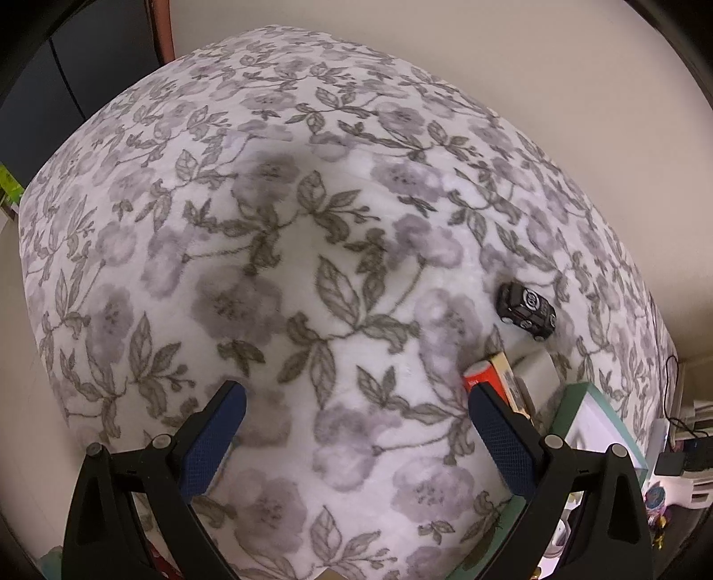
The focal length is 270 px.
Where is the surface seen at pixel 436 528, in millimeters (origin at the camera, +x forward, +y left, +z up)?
(159, -65, -178)

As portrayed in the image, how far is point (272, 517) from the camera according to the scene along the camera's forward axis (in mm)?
147

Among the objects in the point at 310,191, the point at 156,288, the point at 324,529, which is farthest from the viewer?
the point at 310,191

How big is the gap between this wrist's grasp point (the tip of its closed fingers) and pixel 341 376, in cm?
5.7

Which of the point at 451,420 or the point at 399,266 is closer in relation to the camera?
the point at 451,420

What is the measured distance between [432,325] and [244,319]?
0.14 meters

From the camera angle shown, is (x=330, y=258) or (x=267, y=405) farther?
(x=330, y=258)

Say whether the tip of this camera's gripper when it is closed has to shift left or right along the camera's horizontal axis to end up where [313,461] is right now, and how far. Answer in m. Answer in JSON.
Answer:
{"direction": "left", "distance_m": 0.029}

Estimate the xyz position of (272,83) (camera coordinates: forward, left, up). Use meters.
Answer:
(0.273, 0.115, 0.308)

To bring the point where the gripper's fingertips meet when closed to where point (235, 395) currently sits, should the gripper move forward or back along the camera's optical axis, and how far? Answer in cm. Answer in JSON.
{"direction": "back", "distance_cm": 2.8}

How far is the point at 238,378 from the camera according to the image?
17.4cm

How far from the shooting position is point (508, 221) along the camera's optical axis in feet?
0.80

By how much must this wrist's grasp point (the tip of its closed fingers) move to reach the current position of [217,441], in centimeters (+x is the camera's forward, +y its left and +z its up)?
(-4.9, 4.9, -1.4)

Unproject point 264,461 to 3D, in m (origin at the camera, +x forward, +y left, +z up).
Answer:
(0.160, 0.062, -0.107)

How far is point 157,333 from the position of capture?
17.1cm

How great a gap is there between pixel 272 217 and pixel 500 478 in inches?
11.64

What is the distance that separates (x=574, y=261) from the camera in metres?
0.25

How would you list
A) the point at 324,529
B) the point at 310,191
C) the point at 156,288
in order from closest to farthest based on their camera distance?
the point at 324,529 → the point at 156,288 → the point at 310,191

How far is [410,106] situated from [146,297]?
371mm

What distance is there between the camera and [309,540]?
145 millimetres

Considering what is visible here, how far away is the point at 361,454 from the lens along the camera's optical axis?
0.17 m

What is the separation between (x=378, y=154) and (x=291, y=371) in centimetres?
20.7

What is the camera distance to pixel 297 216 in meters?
0.21

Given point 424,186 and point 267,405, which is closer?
point 267,405

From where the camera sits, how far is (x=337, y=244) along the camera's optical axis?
21.3 centimetres

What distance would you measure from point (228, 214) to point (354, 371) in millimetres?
164

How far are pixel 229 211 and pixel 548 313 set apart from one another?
11.69 inches
